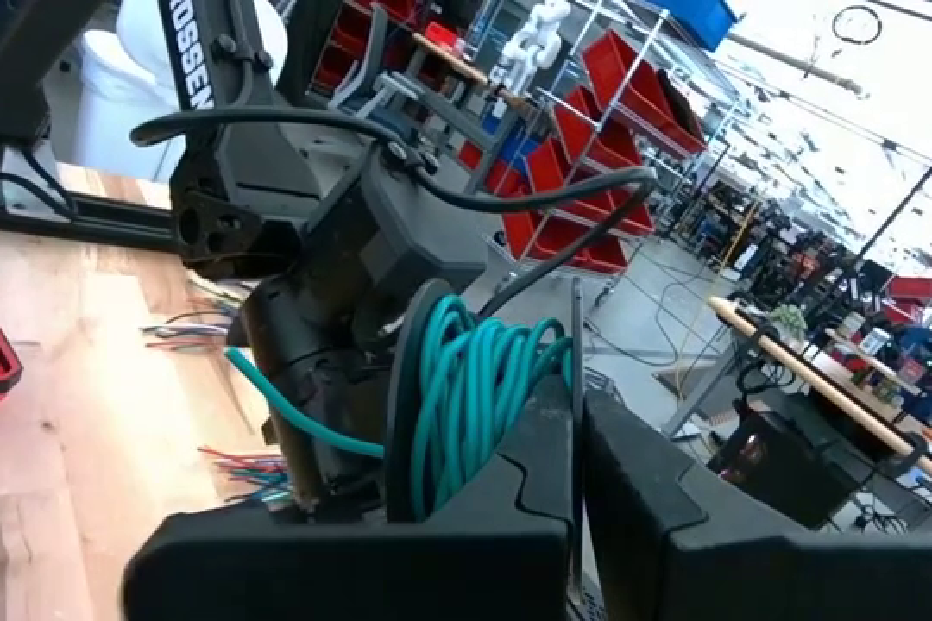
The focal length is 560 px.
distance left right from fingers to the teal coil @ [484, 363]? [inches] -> 0.7 inches left
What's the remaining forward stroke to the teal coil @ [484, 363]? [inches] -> around 0.3 inches
